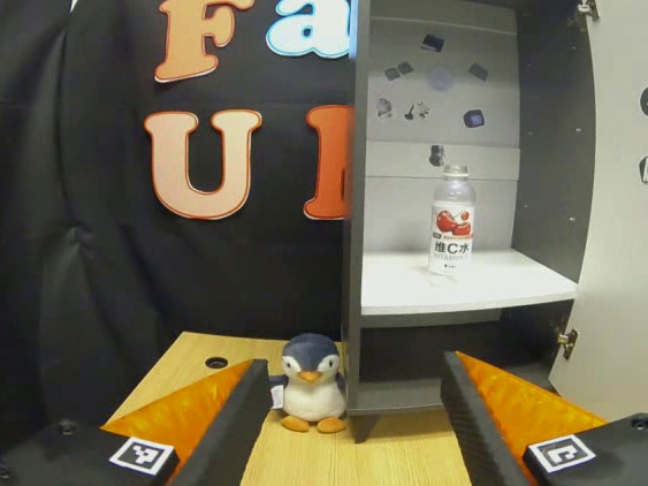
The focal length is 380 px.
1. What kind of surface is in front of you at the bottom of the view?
It is a light wood-coloured tabletop.
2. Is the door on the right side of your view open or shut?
The door is open.
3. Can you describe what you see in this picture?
Between your two gripper fingers, a plush penguin sits on a wooden surface beside an open grey cabinet holding a clear bottle, with large letters on a black cloth backdrop behind.
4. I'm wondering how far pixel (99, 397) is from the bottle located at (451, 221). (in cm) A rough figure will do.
approx. 115 centimetres
